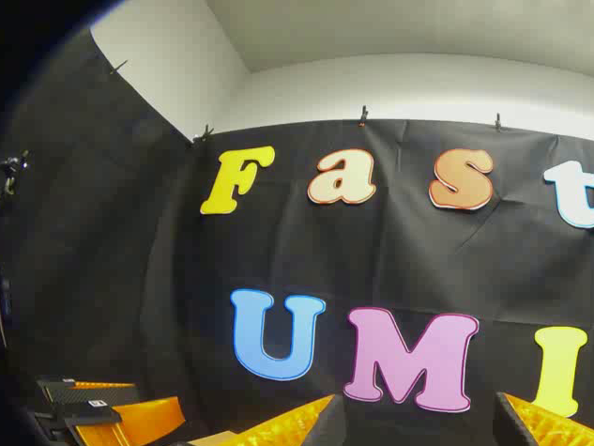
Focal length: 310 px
Query: which is deeper the spot at (216,79) or the spot at (227,209)
Result: That's the spot at (216,79).
Query: which is deeper the spot at (170,297) or the spot at (348,238)
Result: That's the spot at (170,297).
Query: which is deeper the spot at (434,100) or the spot at (527,130)
Result: That's the spot at (434,100).
Query: i need the depth for the spot at (506,173)
Measure in centimetres.
Result: The spot at (506,173) sits about 77.2 cm away.
Query: How far from the spot at (506,173) is the spot at (170,297)? Measure in centimetres.
Result: It's about 133.9 cm.
